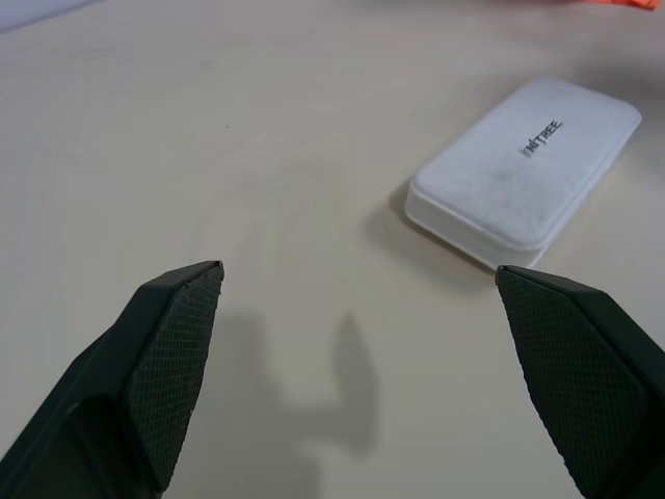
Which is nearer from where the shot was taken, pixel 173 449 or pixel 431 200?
pixel 173 449

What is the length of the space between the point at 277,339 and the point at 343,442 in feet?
0.195

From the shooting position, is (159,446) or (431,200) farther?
(431,200)

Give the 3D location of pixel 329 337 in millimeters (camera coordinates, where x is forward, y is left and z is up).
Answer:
(212, 1, -45)

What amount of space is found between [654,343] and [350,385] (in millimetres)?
147

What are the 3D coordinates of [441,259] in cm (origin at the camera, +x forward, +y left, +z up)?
(23.9, -6.4, -0.5)

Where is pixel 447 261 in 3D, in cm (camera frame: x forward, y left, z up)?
(23.8, -6.7, -0.6)

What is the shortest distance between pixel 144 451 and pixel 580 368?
0.238 feet

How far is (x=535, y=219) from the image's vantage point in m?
0.215

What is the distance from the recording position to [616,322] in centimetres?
6.9

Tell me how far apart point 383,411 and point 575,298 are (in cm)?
13.2

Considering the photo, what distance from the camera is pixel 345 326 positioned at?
216 mm

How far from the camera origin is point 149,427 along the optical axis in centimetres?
6.3

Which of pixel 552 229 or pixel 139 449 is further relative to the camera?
pixel 552 229

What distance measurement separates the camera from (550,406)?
0.260 ft

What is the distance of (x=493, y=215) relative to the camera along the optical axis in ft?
0.718

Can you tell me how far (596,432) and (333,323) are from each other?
0.157 meters

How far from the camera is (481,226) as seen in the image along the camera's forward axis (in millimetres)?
220

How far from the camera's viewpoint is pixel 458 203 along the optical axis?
22.5 cm

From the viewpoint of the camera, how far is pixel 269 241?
25.2 cm

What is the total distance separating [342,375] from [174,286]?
13.8 centimetres
